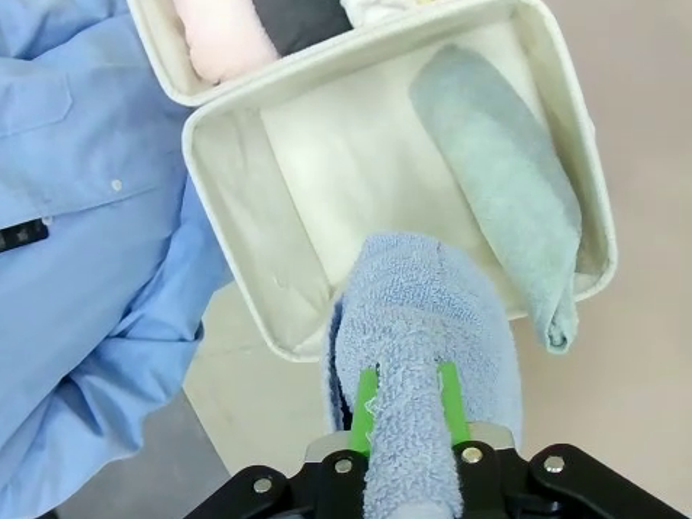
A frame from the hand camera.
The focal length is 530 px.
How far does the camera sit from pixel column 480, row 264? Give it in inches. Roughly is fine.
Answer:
18
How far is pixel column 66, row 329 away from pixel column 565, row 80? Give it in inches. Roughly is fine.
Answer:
18
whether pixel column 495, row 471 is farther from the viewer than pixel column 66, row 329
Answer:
No.
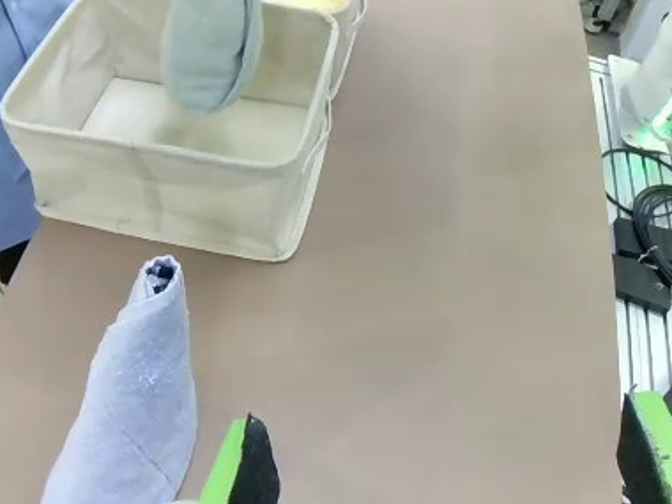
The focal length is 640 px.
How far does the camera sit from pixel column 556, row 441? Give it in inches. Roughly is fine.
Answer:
21
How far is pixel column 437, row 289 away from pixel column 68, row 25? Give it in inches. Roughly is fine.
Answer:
18
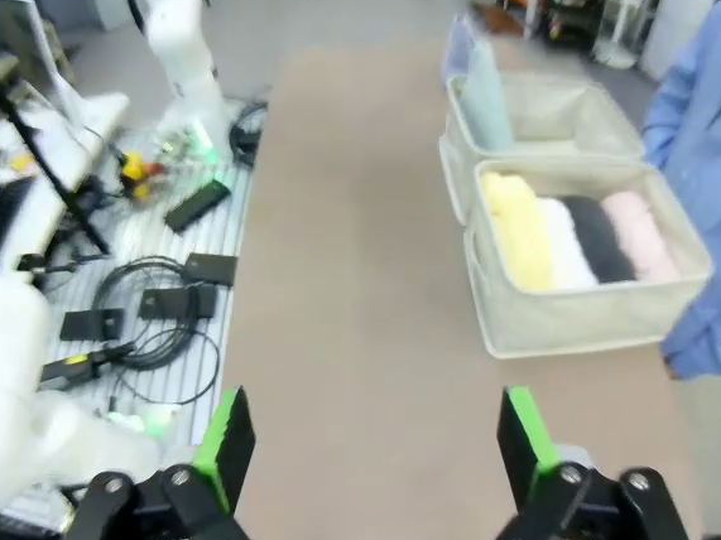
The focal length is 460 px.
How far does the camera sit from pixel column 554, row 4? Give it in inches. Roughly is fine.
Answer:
100
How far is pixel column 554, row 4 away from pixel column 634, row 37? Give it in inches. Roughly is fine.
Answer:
32
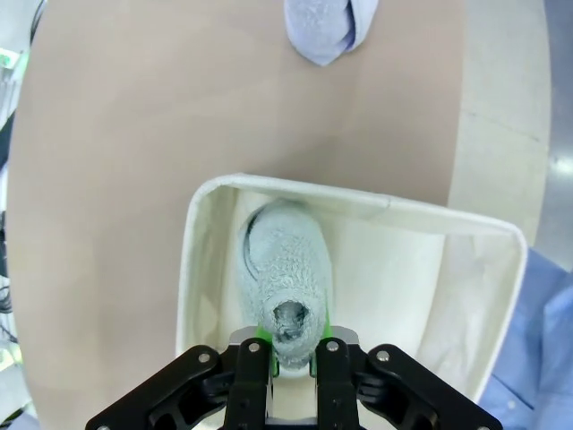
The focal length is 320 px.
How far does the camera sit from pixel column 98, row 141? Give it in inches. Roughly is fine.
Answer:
13
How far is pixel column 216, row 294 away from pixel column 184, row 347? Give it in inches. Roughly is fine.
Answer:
4
